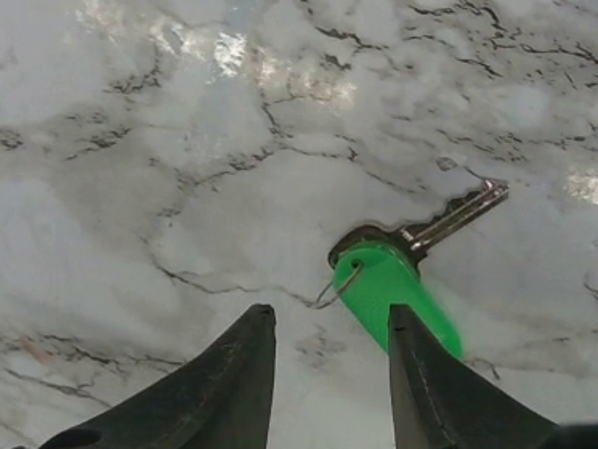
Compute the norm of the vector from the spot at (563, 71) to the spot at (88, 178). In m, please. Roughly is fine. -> About 0.13m.
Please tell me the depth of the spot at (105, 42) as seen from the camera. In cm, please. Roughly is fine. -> About 17cm.
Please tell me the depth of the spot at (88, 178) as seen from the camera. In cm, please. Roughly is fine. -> About 19cm.
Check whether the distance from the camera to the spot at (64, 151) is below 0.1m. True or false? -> False.
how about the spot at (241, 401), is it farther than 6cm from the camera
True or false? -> True.
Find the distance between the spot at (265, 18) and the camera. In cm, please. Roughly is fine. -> About 15cm.
